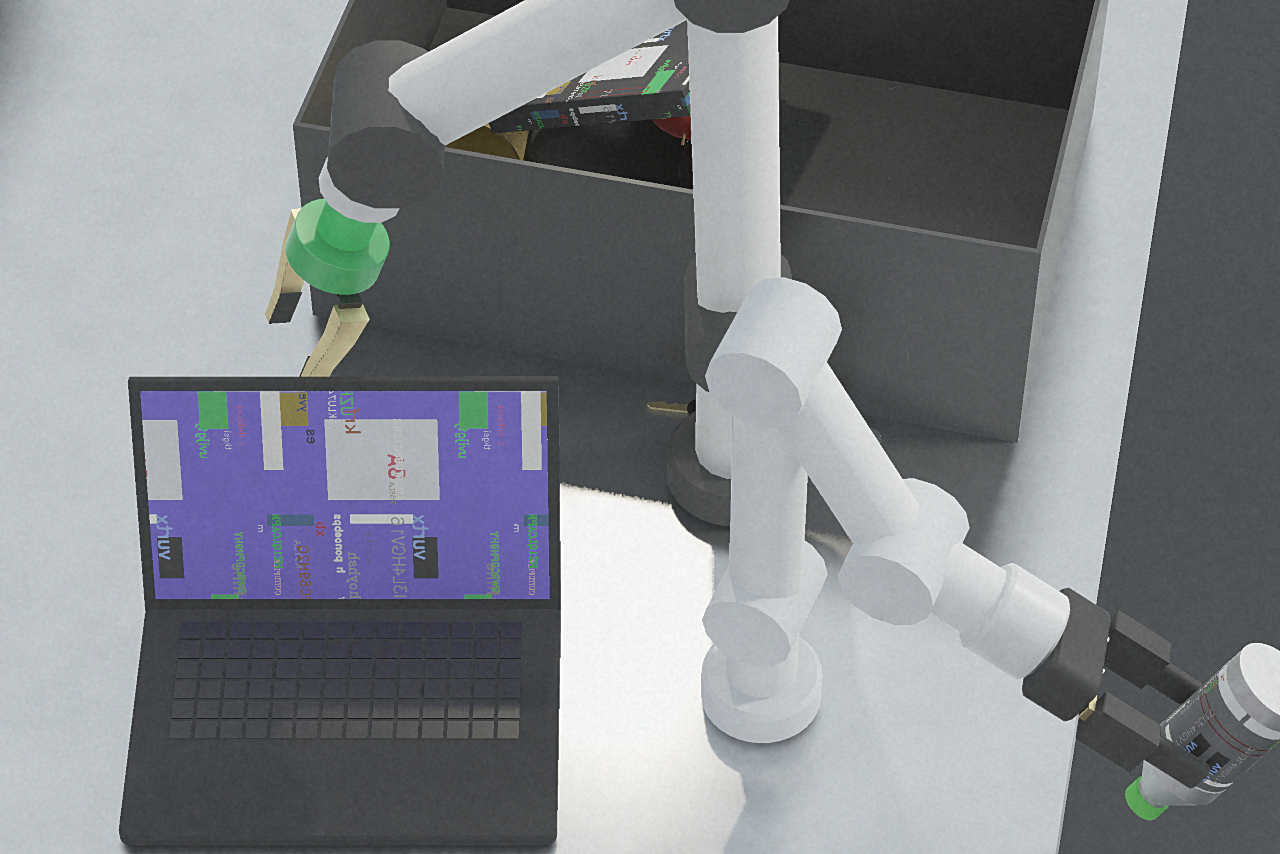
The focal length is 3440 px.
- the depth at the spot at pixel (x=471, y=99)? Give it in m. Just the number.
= 2.42
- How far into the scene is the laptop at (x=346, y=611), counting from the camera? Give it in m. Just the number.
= 2.67
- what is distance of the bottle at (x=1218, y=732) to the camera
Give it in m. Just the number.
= 2.40
